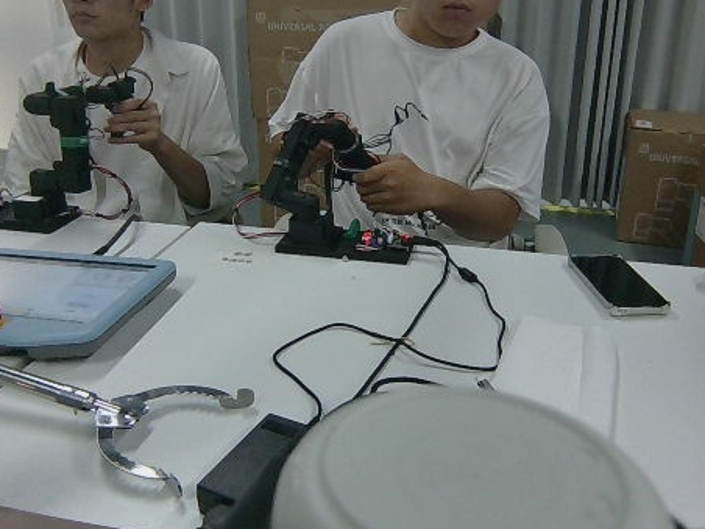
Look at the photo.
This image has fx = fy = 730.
extra camera distance the surface at column 607, row 113 compared to the surface at column 485, row 188 (millimeters): 1755
range to the surface at column 354, row 383 (millimeters): 773
far object the surface at column 644, row 364 vs the surface at column 85, row 451: surface at column 644, row 364
the surface at column 239, row 166 camera depth (millimeters): 1630
the surface at column 386, row 472 camera distance (millimeters): 118
